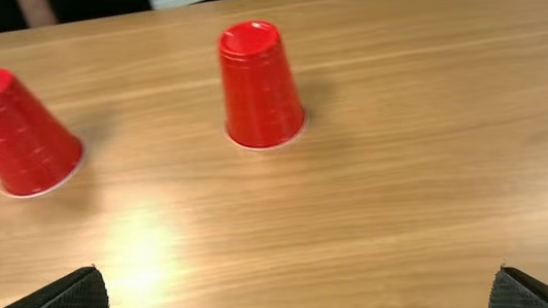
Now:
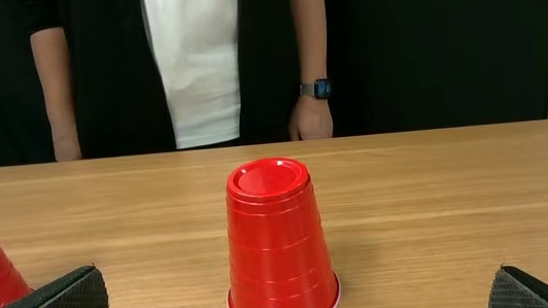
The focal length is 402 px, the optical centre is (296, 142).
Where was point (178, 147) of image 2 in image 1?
[155, 8]
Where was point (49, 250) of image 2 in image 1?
[71, 106]
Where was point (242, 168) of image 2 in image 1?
[227, 31]
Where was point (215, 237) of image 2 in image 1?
[206, 85]
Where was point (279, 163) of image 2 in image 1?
[256, 25]
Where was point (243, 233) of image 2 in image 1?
[234, 81]
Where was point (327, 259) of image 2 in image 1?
[296, 95]
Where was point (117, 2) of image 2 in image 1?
out of view
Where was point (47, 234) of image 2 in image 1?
[63, 93]
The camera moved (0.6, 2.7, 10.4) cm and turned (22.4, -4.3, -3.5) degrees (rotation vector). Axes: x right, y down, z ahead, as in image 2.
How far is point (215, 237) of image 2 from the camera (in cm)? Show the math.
Match in image 1: (206, 85)
Lens distortion: small
Without the rotation = (206, 85) rotated by (-22.4, 4.3, 3.5) degrees = (235, 240)
Shift in x = 235 − 215 = 20 px
Pixels from centre = 235 − 296 = -61 px
Depth = (focal length × move right − pixels from centre × move ahead) / shift = (402 × 0.6 − (-61) × 10.4) / 20 = (241.2 − (-634.4)) / 20 = 875.6 / 20 = 43.8 cm
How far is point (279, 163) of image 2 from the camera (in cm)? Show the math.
Match in image 1: (256, 25)
Lens distortion: small
Without the rotation = (256, 25) rotated by (-22.4, 4.3, 3.5) degrees = (290, 184)
Shift in y = 184 − 163 = 21 px
Pixels from centre = 184 − 142 = 42 px
Depth = (focal length × move down − pixels from centre × move ahead) / shift = (402 × 2.7 − 42 × 10.4) / 21 = (1085.4 − 436.8) / 21 = 648.6 / 21 = 30.9 cm
